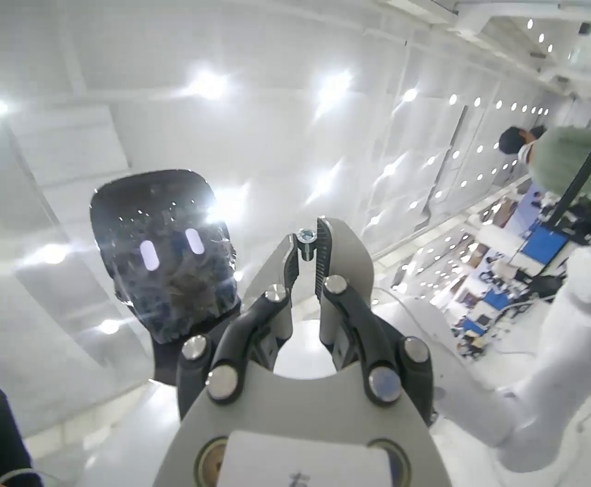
In this image, the depth of pixel (464,208) is roughly 6.32m.
The distance from the camera to the ceiling lights @ (204,84) is 2.82m.
The camera depth at pixel (384,128) is 4.13m.
Between pixel (499,107) and pixel (380,23), the one that lies farther from the camera is pixel (499,107).
From pixel (358,187) to the ceiling lights @ (204,84) it is 3.22m.
The estimated depth of pixel (358,187) from the camera is 4.63m.
The range from the camera to pixel (334,182) is 4.36m.
